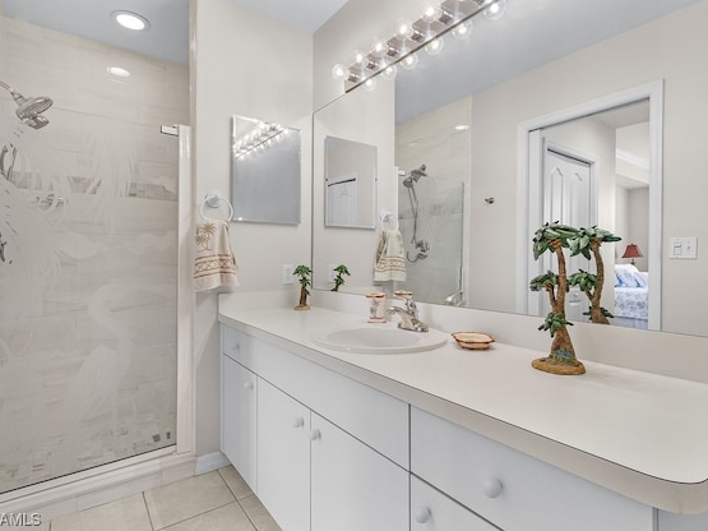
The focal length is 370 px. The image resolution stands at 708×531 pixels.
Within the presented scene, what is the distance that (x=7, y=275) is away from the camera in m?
1.79

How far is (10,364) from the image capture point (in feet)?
6.07

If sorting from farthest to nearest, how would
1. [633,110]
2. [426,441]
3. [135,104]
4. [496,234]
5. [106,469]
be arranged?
[135,104]
[106,469]
[496,234]
[633,110]
[426,441]

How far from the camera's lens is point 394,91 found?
5.72 feet

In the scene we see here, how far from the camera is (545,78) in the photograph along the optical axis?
1157 mm

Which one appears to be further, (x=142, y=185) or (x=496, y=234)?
(x=142, y=185)

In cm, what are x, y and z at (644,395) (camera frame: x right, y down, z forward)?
(60, 27, 77)

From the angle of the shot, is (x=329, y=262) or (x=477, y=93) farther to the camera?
(x=329, y=262)

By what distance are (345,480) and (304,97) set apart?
2.07m

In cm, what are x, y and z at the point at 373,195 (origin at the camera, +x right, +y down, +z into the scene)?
(10, -35, 189)

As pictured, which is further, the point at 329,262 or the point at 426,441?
the point at 329,262

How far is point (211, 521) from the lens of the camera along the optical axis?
5.29 feet

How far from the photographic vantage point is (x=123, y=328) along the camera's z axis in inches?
83.9

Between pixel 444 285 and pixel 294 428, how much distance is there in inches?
29.9

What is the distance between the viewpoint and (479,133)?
52.7 inches

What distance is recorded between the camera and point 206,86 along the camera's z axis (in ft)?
6.36

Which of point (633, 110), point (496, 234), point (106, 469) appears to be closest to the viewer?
point (633, 110)

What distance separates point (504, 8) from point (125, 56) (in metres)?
2.37

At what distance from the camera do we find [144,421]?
2.07 metres

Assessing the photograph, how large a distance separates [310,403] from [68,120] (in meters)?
1.93

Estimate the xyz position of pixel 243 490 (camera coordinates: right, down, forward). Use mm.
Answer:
(-531, 1079, 1816)

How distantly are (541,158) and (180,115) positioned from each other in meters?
2.46

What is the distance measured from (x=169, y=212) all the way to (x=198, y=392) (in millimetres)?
985
